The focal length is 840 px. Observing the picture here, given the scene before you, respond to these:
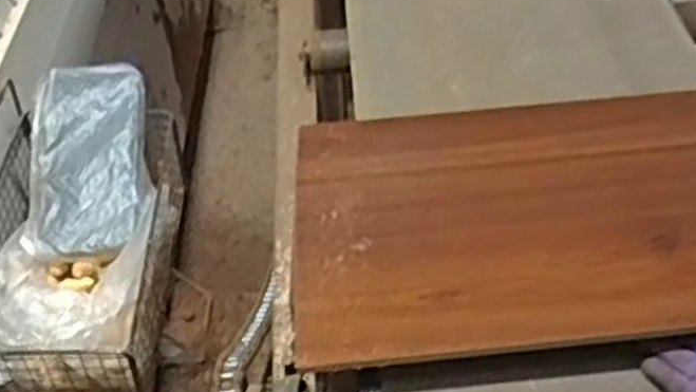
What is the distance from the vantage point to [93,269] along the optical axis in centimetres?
66.9

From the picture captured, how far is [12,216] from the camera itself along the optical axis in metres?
0.830

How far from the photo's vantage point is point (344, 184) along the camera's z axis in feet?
2.607

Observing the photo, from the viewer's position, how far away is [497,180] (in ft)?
2.541

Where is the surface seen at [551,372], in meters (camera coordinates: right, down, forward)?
(0.165, 0.143, 0.674)

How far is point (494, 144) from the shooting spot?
812 millimetres

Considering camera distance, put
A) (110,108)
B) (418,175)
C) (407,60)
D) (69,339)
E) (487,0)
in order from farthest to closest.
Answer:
(487,0) → (407,60) → (418,175) → (110,108) → (69,339)

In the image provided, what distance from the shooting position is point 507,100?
96.4 cm

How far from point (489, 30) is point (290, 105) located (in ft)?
0.887

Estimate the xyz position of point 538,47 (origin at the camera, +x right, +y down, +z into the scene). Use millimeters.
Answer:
(226, -176, 1013)

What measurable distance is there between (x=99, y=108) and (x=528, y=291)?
1.265ft

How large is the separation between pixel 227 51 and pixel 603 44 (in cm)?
153.6

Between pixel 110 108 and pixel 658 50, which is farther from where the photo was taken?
pixel 658 50

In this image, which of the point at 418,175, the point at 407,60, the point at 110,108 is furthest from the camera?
the point at 407,60

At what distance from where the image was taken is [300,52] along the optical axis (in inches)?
44.93

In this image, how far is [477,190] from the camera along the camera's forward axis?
766mm

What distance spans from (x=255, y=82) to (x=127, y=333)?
1723 millimetres

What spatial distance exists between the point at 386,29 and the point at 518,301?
494 millimetres

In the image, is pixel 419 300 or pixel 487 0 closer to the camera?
pixel 419 300

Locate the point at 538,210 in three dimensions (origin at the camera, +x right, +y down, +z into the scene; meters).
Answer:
(0.168, 0.013, 0.743)

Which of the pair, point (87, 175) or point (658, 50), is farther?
point (658, 50)

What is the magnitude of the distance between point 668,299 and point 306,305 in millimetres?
287

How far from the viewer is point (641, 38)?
1037 mm
